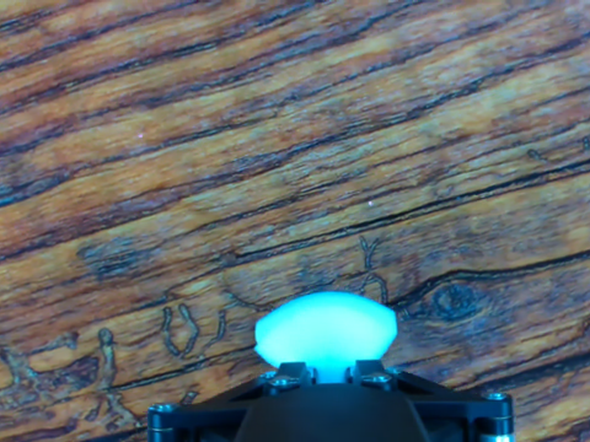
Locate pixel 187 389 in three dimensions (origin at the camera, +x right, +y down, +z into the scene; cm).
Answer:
(-5.4, 8.6, 28.5)

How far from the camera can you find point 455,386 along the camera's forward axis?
27.8 centimetres

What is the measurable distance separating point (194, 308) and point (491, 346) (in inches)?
5.97

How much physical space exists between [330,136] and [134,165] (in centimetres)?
9.8

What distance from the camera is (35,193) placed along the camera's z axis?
287 mm

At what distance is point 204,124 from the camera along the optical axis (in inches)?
11.08

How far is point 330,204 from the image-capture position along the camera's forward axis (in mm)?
279

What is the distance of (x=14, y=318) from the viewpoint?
0.289 meters

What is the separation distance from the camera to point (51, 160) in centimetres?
28.6

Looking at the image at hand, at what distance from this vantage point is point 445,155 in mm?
276

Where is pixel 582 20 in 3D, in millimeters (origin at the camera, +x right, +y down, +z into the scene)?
(143, -100, 269)

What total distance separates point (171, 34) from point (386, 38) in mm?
106

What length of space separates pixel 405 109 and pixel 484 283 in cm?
9.7

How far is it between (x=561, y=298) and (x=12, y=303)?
276 mm

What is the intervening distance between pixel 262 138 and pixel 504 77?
4.91 inches

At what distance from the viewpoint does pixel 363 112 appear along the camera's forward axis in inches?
10.91

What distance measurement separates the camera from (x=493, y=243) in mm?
275

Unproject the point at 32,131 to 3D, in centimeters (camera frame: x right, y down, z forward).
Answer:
(-12.9, -4.4, 28.6)
